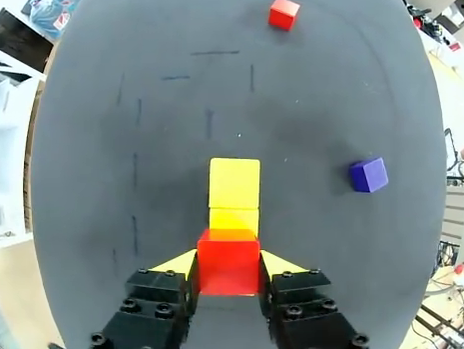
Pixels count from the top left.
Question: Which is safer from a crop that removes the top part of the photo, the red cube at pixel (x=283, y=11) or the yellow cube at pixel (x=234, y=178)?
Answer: The yellow cube.

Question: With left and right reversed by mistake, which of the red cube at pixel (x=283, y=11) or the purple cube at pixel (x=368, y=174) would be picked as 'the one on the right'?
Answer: The red cube.

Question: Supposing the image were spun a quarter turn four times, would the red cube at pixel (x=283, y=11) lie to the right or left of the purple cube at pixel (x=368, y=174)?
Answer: Left.

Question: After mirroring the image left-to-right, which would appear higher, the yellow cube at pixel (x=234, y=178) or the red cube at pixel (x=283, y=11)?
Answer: The red cube.

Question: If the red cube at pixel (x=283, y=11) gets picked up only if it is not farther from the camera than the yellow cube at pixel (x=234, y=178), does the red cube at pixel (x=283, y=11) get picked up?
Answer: No.

